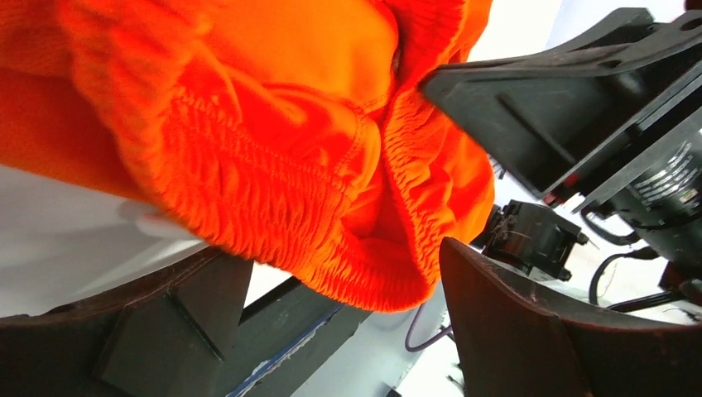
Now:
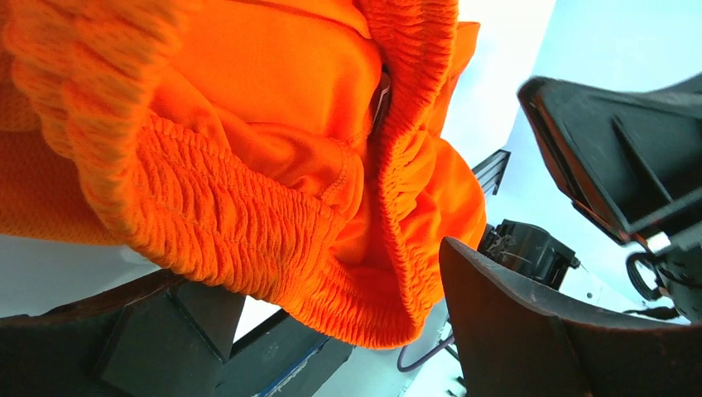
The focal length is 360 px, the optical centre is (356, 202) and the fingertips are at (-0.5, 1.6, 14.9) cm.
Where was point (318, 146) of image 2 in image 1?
[333, 111]
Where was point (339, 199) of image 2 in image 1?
[352, 170]
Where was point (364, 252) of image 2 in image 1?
[374, 223]
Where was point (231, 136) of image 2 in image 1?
[245, 102]
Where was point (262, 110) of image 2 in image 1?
[278, 70]
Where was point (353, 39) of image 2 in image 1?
out of view
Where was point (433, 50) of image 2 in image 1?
[446, 14]
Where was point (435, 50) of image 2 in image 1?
[448, 14]
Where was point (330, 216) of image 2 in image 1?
[342, 187]
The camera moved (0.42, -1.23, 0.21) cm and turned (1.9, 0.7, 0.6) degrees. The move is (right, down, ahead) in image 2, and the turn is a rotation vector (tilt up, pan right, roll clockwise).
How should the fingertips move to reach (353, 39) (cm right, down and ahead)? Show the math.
In image 1: out of view, so can't triangulate
Estimated depth ≈ 14.9 cm
Right of the camera = (x − centre x) × depth / focal length = (353 − 356) × 14.9 / 360 = -0.1 cm
Down from the camera = (y − centre y) × depth / focal length = (39 − 202) × 14.9 / 360 = -6.7 cm
Offset = (right, down, depth) − fingertips = (-0.1, -6.7, 14.9) − (-0.5, 1.6, 14.9) = (0.4, -8.3, 0.0) cm
Is that point where the fingertips would close? no
